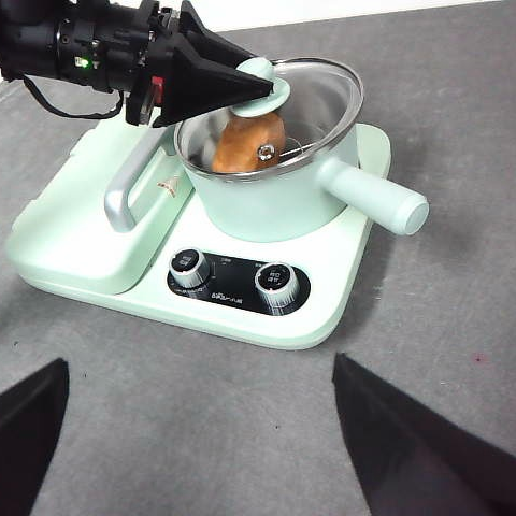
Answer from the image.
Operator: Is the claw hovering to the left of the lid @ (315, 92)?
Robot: Yep.
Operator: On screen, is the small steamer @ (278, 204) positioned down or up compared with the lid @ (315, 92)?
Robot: Down.
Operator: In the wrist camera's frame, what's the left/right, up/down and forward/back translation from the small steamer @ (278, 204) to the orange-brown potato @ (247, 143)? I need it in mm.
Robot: 25 millimetres to the left / 52 millimetres up / 8 millimetres forward.
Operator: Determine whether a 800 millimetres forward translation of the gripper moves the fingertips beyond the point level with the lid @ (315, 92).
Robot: Yep.
